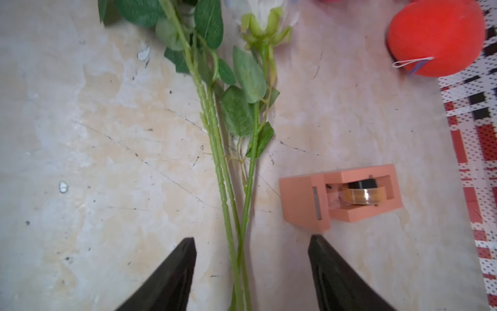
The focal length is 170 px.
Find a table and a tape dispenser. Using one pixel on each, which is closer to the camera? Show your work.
Table: pixel (94, 161), depth ≈ 14.7 cm
Tape dispenser: pixel (338, 199), depth ≈ 17.8 cm
Depths: 14.7 < 17.8
Closer to the camera: table
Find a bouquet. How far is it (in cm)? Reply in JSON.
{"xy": [228, 188], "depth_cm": 17.8}
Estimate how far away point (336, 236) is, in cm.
22.2
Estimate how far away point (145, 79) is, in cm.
17.2
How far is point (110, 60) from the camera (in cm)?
16.4
